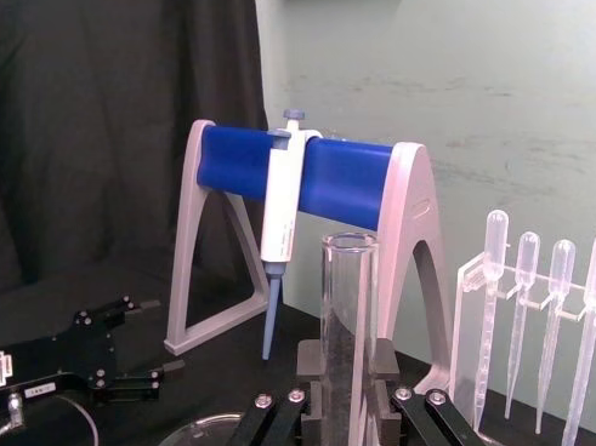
Query: Of pixel (1, 19) and pixel (291, 95), which lies nearer to the camera?
Result: pixel (1, 19)
Query: How far into the scene is pixel (172, 76), counting from the camera?
Result: 0.848 m
Query: Looking at this photo, what's the depth of pixel (476, 132)?
Result: 0.731 m
Query: What is the depth value of pixel (514, 218)?
Result: 0.740 m
Query: Let me know the depth of pixel (438, 187).
Result: 0.811 m
Query: Would you say pixel (365, 90) sits under 2 m away from the camera? Return a boolean.
Result: true
